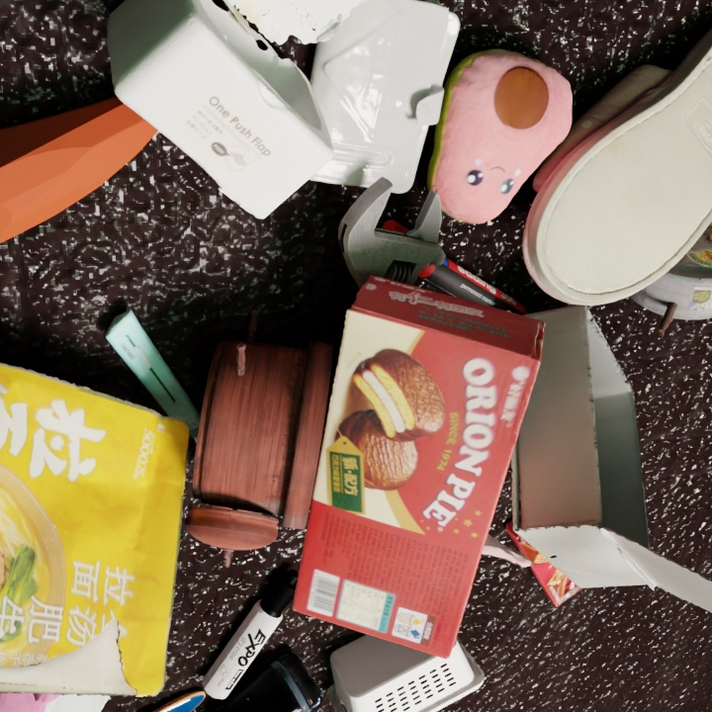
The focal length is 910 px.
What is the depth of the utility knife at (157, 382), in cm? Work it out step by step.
Edges: (114, 317), (195, 438)
True span across the line of sight ≈ 9.4 cm
Span in pixels = √((195 − 114)² + (438 − 317)²) = 146 px
Depth = focal length × true span ÷ span in pixels = 910 × 9.4 ÷ 146 = 58.6 cm
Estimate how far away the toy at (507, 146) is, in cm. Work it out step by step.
Edges: (487, 50), (487, 223)
True span across the line of sight ≈ 10.9 cm
Span in pixels = 223 − 50 = 173 px
Depth = focal length × true span ÷ span in pixels = 910 × 10.9 ÷ 173 = 57.3 cm
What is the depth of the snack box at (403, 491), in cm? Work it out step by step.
Edges: (454, 298), (362, 634)
True span across the line of sight ≈ 22.2 cm
Span in pixels = √((454 − 362)² + (634 − 298)²) = 348 px
Depth = focal length × true span ÷ span in pixels = 910 × 22.2 ÷ 348 = 58.1 cm
